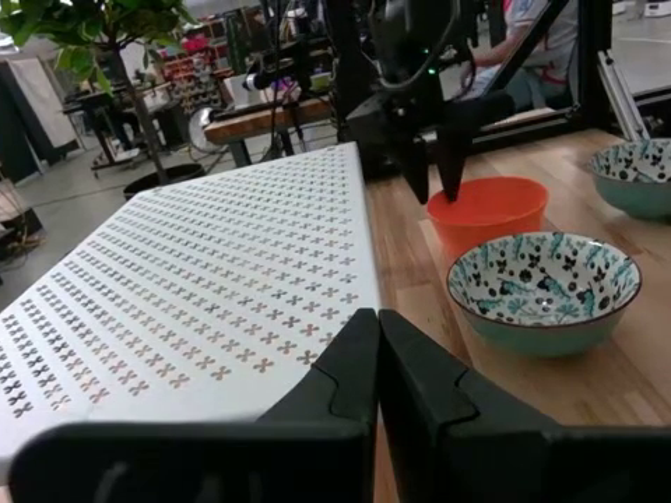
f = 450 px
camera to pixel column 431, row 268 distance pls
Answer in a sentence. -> The photo places pixel column 431, row 268 at a depth of 458 millimetres.
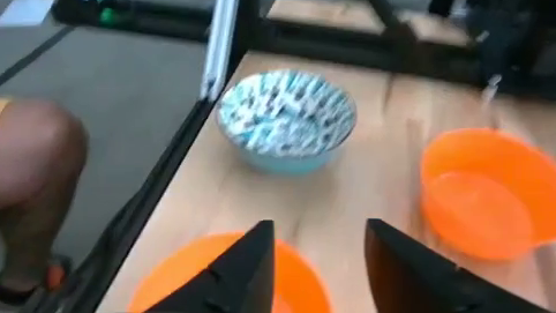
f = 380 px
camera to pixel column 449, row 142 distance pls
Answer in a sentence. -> The photo places pixel column 449, row 142 at a depth of 334 millimetres.
